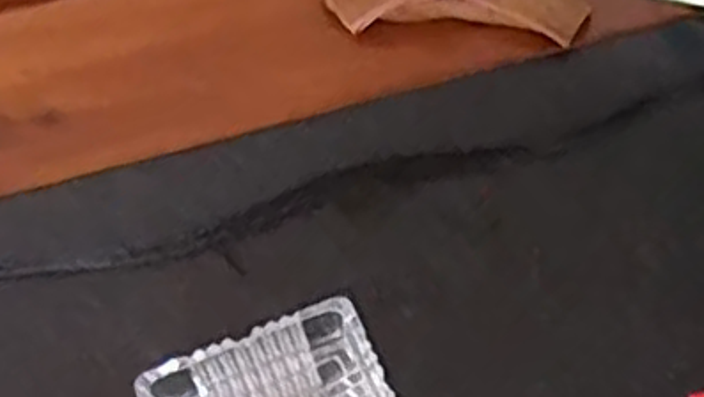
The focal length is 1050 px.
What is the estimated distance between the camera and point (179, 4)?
2.655 ft

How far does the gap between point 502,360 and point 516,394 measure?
24mm

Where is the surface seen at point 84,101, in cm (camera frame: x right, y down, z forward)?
(-18.8, -6.8, 75.8)

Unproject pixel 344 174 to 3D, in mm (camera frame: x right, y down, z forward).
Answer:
(-5, -16, 707)

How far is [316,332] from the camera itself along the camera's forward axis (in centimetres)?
57.6

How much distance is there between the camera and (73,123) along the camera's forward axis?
74.8 centimetres

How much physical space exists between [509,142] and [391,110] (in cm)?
9.1

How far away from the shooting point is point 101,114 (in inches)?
29.49

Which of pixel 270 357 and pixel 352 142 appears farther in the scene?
pixel 352 142

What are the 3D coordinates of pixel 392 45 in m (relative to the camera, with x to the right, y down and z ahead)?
(0.030, -0.113, 0.774)

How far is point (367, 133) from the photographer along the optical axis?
2.374 feet

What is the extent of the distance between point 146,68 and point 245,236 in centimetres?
16.1

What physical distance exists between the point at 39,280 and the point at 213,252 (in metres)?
0.111

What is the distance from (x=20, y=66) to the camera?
78.7 centimetres

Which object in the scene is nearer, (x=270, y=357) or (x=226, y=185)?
(x=270, y=357)

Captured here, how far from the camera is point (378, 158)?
70.9 cm

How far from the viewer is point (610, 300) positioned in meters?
0.617

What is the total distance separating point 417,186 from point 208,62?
190 mm

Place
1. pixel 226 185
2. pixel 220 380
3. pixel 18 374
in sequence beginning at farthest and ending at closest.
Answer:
1. pixel 226 185
2. pixel 18 374
3. pixel 220 380

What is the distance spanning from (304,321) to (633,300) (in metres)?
0.198

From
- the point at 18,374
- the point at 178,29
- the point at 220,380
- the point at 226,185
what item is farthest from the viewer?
the point at 178,29

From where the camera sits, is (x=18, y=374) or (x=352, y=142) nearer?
(x=18, y=374)

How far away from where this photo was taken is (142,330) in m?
0.664
